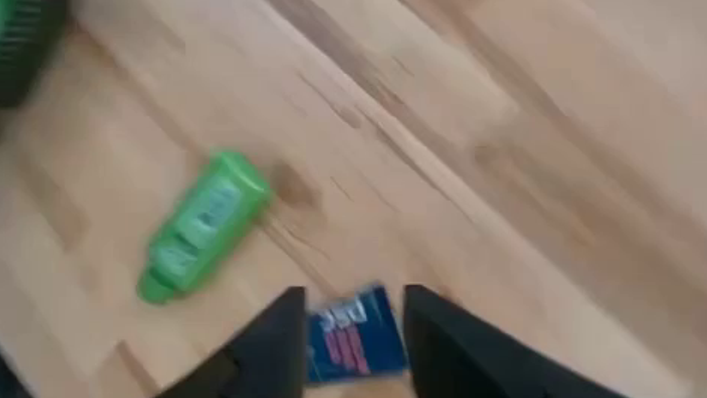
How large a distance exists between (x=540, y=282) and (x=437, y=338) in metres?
0.17

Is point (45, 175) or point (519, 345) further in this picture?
point (45, 175)

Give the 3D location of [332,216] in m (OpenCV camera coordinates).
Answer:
(-0.012, 0.010, 0.266)

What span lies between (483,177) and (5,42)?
28.4 centimetres

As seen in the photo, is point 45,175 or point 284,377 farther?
point 45,175

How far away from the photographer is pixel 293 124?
10.72 inches

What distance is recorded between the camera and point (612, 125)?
0.23 m

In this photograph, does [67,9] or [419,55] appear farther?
[67,9]

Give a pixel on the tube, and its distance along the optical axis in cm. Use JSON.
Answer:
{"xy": [204, 226], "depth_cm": 26.0}

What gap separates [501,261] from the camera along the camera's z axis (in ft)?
0.80

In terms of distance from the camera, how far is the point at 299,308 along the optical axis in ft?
0.29

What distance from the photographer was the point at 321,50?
0.27 metres

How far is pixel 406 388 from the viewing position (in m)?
0.26

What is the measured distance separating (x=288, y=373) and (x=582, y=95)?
0.21m

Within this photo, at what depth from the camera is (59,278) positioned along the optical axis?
32.2 cm

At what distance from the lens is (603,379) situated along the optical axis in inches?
9.07

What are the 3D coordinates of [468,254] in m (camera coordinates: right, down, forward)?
(0.056, 0.028, 0.247)

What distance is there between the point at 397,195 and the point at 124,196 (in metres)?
0.18
